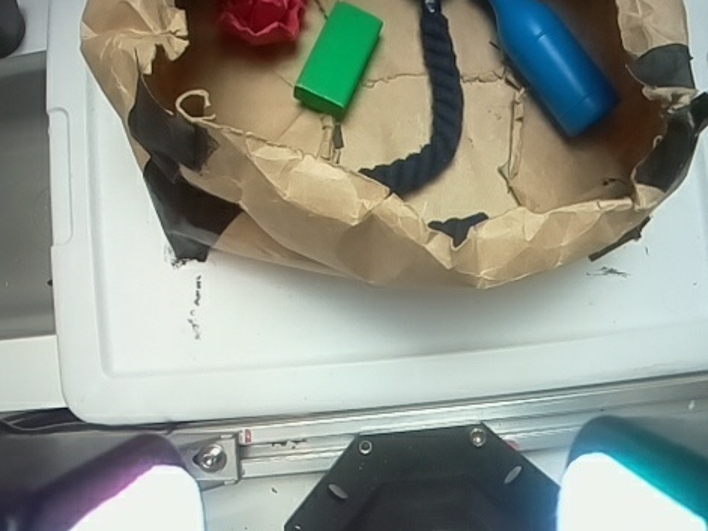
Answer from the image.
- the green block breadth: 1.3 inches
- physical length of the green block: 2.5 inches
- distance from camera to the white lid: 11.5 inches
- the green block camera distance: 10.9 inches
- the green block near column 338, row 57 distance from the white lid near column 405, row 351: 6.8 inches
